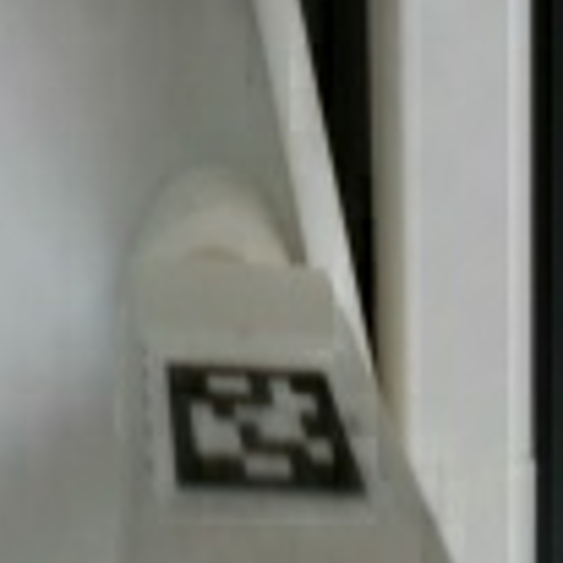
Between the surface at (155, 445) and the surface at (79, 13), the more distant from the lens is the surface at (79, 13).
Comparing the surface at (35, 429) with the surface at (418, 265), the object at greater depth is the surface at (35, 429).
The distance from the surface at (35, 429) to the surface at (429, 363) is 7.6 cm.
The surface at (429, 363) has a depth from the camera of 14.5 cm.
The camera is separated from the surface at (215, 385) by 10.3 cm.
